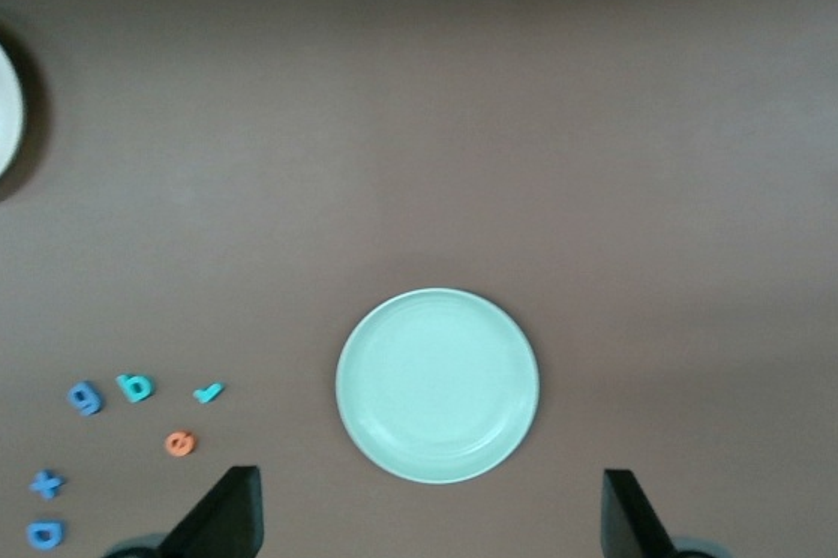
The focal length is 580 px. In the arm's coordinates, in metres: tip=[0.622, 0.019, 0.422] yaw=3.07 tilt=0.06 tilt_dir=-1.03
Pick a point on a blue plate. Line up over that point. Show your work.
Blue plate: pixel (436, 377)
Going straight down, the gripper lands at: (475, 303)
Error right in the picture ≈ -0.042 m
Error up in the picture ≈ -0.078 m
Picture right, in the arm's axes = (cos(yaw), sin(yaw)) = (cos(3.07), sin(3.07)) = (-0.997, 0.072)
Picture up, in the arm's axes = (-sin(yaw), cos(yaw)) = (-0.072, -0.997)
Move = error right · picture right + error up · picture up = -0.042 · (-0.997, 0.072) + (-0.078) · (-0.072, -0.997) = (0.047, 0.075) m
New position = tip + move = (0.622, 0.019) + (0.047, 0.075) = (0.669, 0.094) m
Length of the move = √(0.047² + 0.075²) = 0.089 m
Already lined up (within 0.02 m)? 0.089 ≥ 0.02, so no
